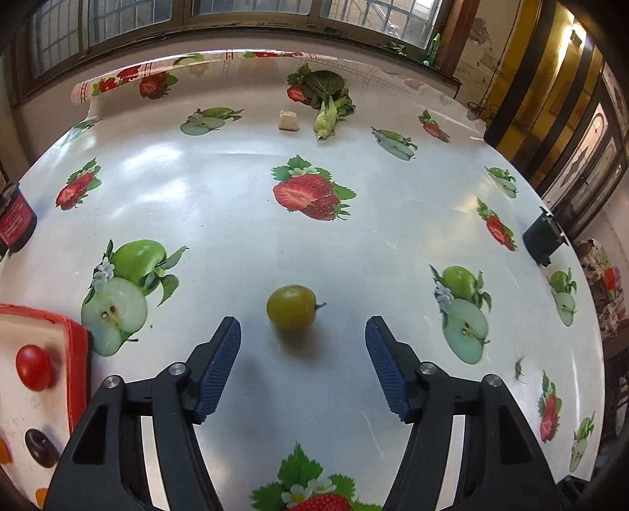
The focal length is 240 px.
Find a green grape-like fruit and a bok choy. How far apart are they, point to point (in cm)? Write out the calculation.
Green grape-like fruit: at (290, 307), depth ≈ 12.4 cm
Bok choy: at (328, 102), depth ≈ 29.0 cm
Difference across the image ≈ 24.9 cm
Depth difference = 29.0 − 12.4 = 16.6 cm
Total distance = √(difference across the image² + depth difference²) = √(24.9² + 16.6²) = 29.9 cm
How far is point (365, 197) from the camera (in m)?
0.218
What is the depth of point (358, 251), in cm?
18.1
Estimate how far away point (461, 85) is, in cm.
79.8
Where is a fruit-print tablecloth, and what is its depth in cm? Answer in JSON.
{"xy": [236, 235], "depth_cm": 17.2}
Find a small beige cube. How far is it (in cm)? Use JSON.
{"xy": [289, 120], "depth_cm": 26.2}
